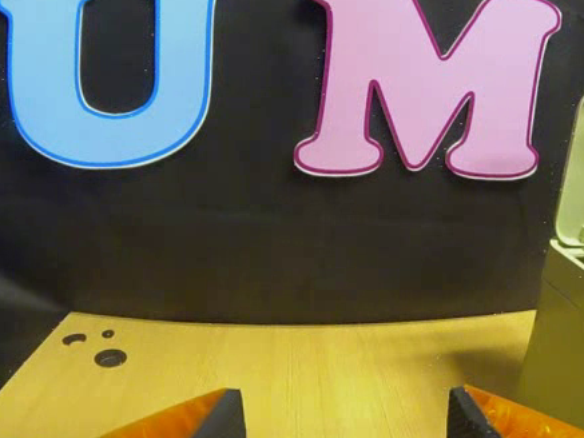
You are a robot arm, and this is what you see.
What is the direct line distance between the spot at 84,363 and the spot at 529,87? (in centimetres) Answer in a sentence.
As the crow flies, the spot at 84,363 to the spot at 529,87 is 83.0 cm.
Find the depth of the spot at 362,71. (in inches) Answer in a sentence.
From where the picture was taken, the spot at 362,71 is about 19.6 in away.
